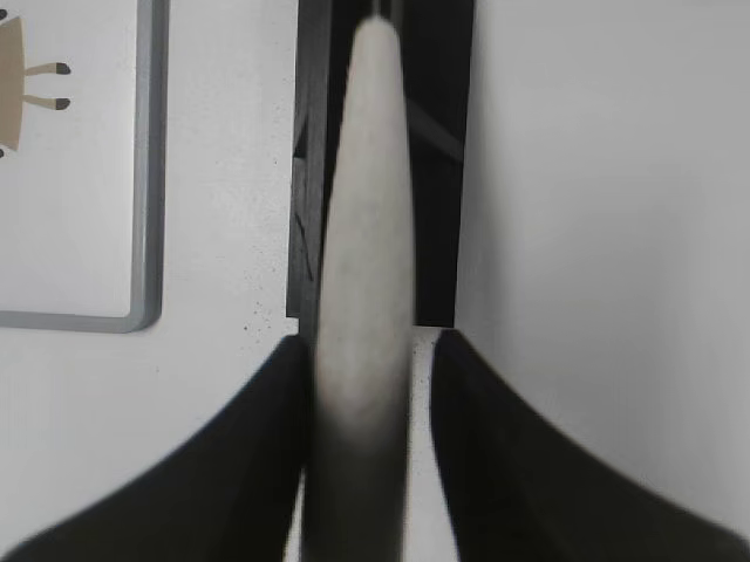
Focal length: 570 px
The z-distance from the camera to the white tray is 26.8 cm.
